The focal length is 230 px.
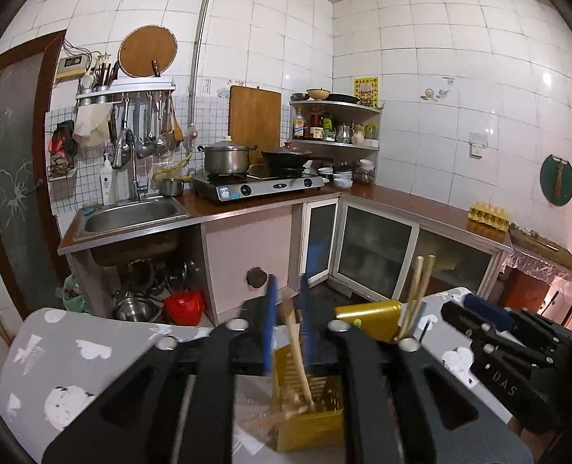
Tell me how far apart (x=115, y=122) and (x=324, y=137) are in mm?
1468

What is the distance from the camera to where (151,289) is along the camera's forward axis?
109.8cm

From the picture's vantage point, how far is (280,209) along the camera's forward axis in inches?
48.67

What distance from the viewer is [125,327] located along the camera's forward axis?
1.024 ft

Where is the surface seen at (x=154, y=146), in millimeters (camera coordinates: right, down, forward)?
(-720, -461, 1050)

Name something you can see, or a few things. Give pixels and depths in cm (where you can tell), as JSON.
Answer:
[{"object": "egg tray", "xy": [488, 214]}, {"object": "pot", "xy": [228, 159], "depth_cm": 107.7}, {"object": "pale wooden chopstick", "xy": [296, 345]}, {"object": "grey patterned table", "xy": [64, 364]}, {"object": "yellow slotted utensil holder", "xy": [309, 412]}, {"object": "sink", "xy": [131, 214], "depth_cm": 86.9}]

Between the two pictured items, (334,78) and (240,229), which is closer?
(240,229)

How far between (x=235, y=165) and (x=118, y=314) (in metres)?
0.991

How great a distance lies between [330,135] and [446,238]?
45.23 inches

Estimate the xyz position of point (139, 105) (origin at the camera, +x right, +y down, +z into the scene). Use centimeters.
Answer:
(-80.7, -68.7, 93.1)

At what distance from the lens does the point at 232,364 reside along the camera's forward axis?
0.211 feet

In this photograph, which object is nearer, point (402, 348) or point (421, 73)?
point (402, 348)

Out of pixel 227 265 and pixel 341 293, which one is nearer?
pixel 227 265

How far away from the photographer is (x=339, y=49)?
166.9 cm

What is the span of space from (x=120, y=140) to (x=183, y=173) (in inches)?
20.71

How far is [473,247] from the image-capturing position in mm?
884

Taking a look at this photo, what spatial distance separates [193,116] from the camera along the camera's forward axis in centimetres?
115.2

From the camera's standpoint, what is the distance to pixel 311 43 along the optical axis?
1.548 metres
